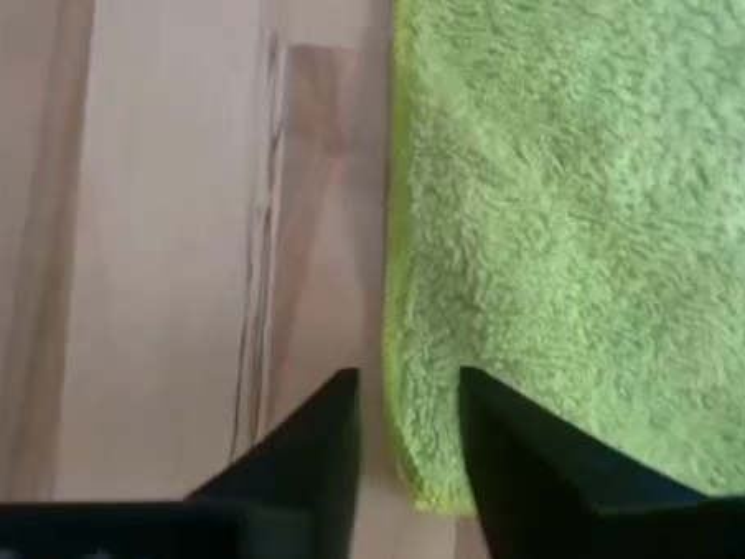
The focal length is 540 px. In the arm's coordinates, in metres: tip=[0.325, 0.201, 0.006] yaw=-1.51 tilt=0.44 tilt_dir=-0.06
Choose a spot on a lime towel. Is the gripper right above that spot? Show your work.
Lime towel: pixel (635, 225)
Going straight down, the gripper lands at: (404, 386)
Error right in the picture ≈ 0.056 m
Error up in the picture ≈ 0.038 m
Picture right, in the arm's axes = (cos(yaw), sin(yaw)) = (cos(-1.51), sin(-1.51)) = (0.061, -0.998)
Picture up, in the arm's axes = (-sin(yaw), cos(yaw)) = (0.998, 0.061)
Move = error right * picture right + error up * picture up = 0.056 * (0.061, -0.998) + 0.038 * (0.998, 0.061) = (0.041, -0.054) m
Goal = tip + move = (0.325, 0.201) + (0.041, -0.054) = (0.366, 0.147) m
Distance to move = sqrt(0.041^2 + (-0.054)^2) = 0.068 m
Lined up (within 0.02 m)? 0.068 >= 0.02, so no
